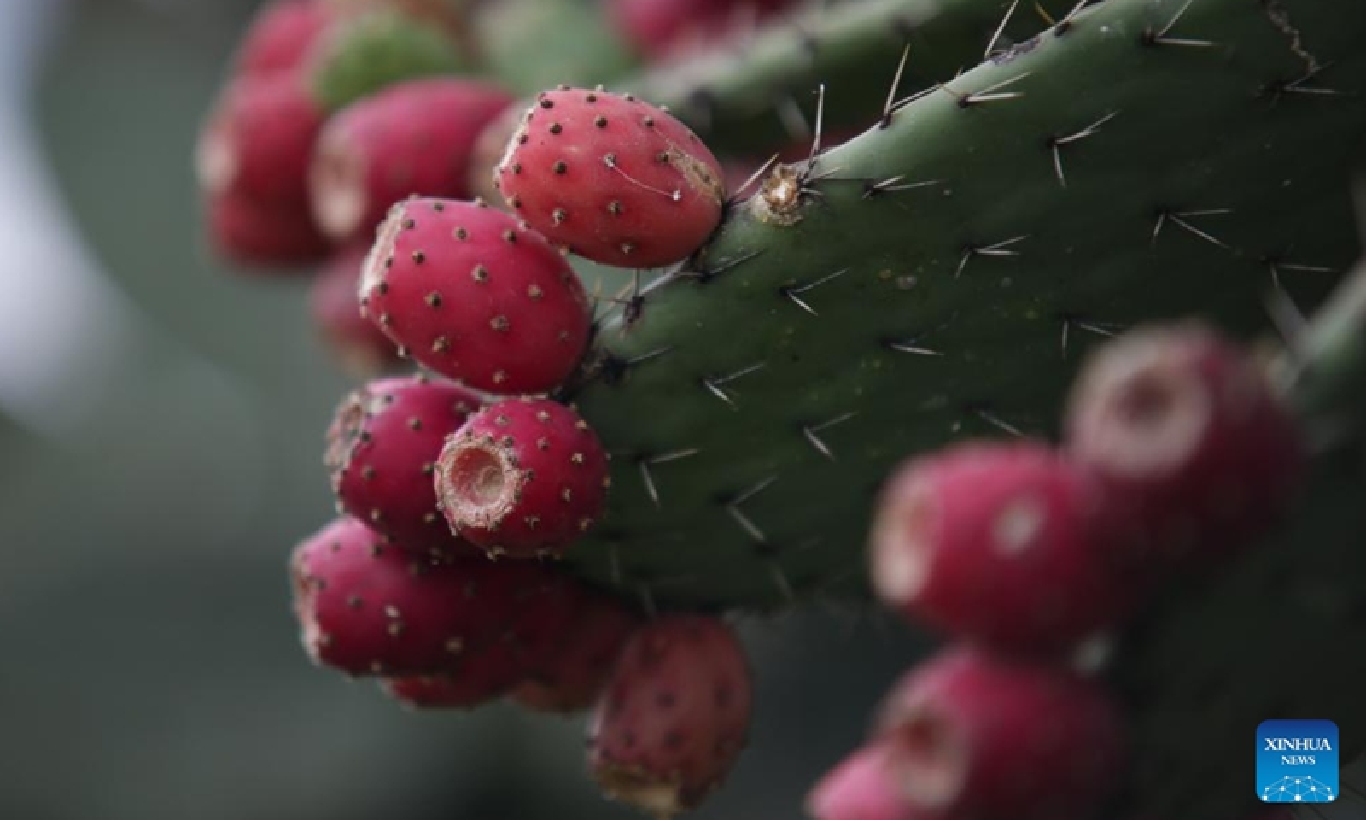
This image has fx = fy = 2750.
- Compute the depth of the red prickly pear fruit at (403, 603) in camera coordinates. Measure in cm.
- Around 69.4cm.
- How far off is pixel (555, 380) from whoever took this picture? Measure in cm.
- About 68.2cm from the camera.
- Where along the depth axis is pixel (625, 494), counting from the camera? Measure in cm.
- Around 70.6cm.
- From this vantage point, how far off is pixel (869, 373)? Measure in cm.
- Depth: 69.2cm.
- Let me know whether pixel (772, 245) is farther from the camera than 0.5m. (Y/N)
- Y
